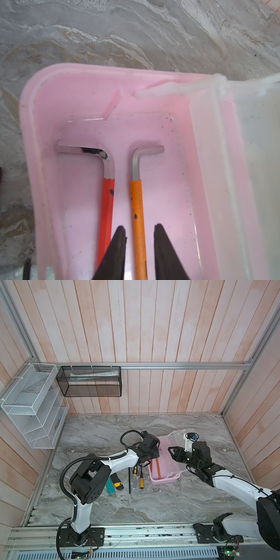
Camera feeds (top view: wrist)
Ignoring sideways offset, the red hex key at (107, 194) is ahead of the fingertips along the gripper's axis by 4.6 centimetres.
Relative to the gripper, the red hex key at (107, 194) is on the left.
The gap between the jaw tips and the orange hex key at (137, 206) is about 5.6 centimetres.
